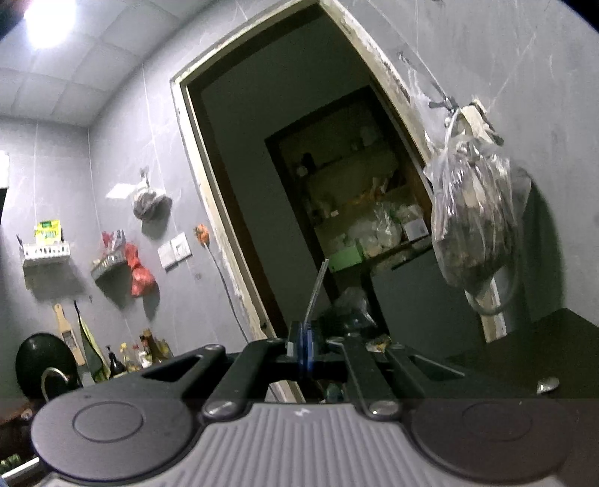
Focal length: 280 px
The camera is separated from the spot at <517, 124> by 13.6 inches.
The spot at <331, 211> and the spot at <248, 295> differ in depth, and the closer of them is the spot at <248, 295>.
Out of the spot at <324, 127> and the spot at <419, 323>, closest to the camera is the spot at <419, 323>.
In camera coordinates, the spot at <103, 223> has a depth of 45.5 inches.
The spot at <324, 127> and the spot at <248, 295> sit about 64.0 inches from each other.
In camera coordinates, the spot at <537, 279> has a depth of 19.5 inches.
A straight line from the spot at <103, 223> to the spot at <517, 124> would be 64.7 inches long.
